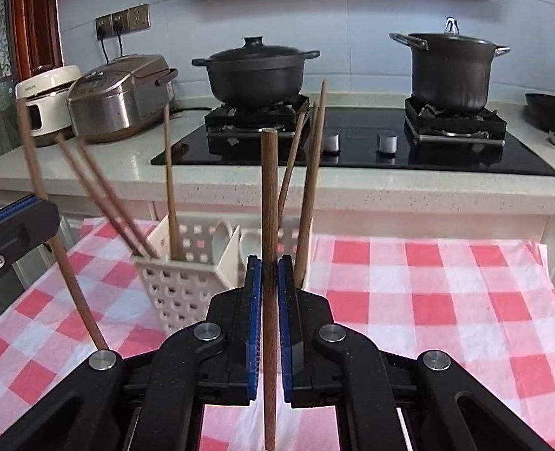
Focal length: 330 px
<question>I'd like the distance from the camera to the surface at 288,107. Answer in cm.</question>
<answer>About 69.0 centimetres.</answer>
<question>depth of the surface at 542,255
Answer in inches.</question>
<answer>About 17.5 inches.</answer>
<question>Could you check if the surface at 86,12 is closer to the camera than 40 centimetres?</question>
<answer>Nope.</answer>
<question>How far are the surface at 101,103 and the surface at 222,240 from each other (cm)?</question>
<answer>About 65.6 centimetres.</answer>
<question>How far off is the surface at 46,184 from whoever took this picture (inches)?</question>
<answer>About 25.0 inches.</answer>
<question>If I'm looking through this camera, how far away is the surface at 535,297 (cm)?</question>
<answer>About 35.8 centimetres.</answer>
